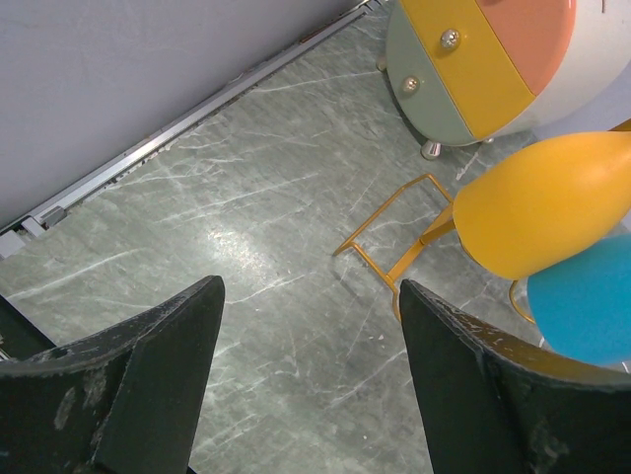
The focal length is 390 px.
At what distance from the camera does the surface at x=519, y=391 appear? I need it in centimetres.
6.9 cm
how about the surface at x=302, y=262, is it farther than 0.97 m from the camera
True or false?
False
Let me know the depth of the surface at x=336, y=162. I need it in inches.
19.2 in
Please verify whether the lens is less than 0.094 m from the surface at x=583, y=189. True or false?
False
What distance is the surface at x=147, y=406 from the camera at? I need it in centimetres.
8.7 cm
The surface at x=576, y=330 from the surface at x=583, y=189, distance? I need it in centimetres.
9.6 cm
